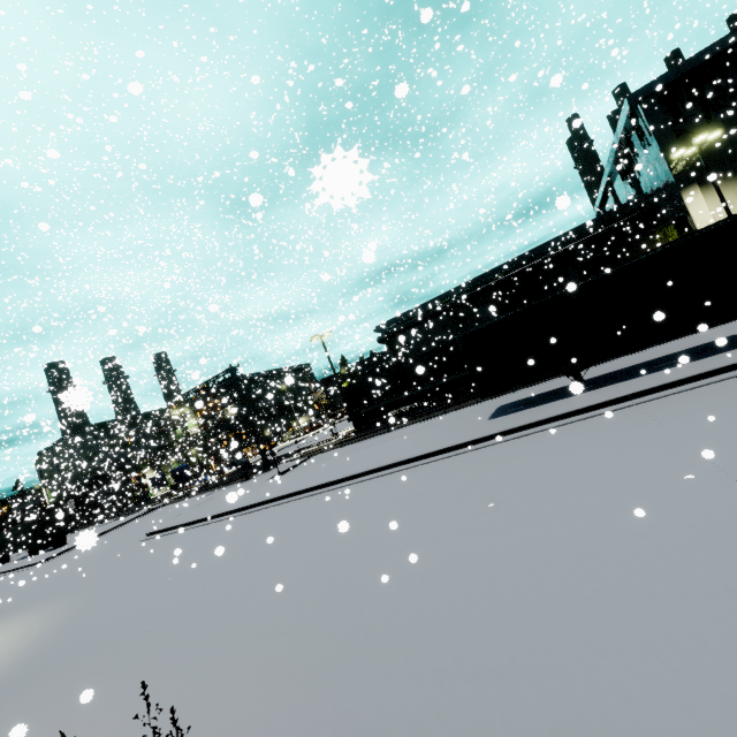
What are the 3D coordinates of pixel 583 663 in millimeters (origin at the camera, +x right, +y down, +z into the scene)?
(1975, 2716, 3389)

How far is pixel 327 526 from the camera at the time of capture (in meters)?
10.3

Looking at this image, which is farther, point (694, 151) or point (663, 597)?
point (694, 151)

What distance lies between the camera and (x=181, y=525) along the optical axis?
771 inches

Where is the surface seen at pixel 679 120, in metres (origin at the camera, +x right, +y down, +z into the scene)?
(20.76, -16.54, 24.56)

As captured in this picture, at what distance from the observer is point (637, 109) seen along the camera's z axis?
87.7 feet

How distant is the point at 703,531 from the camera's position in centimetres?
446

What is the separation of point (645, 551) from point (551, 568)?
112 centimetres

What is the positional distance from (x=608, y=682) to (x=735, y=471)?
13.9 ft

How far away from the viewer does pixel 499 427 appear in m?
12.9

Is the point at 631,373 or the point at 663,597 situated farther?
the point at 631,373

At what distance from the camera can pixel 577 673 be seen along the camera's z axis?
10.9 ft

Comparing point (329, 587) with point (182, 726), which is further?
point (329, 587)

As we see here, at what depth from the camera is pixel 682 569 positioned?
4023 millimetres

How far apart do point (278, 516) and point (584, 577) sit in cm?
1159

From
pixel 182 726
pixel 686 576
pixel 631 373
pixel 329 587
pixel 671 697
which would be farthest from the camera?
pixel 631 373

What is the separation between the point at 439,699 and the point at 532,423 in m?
9.51

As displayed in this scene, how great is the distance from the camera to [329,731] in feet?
12.2

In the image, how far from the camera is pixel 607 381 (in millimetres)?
13398

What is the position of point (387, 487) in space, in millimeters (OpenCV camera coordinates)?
(615, 3859, 11930)

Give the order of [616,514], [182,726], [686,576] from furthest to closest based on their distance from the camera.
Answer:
[616,514] > [182,726] > [686,576]

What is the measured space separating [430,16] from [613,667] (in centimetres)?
642

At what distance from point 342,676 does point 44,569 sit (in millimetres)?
32171
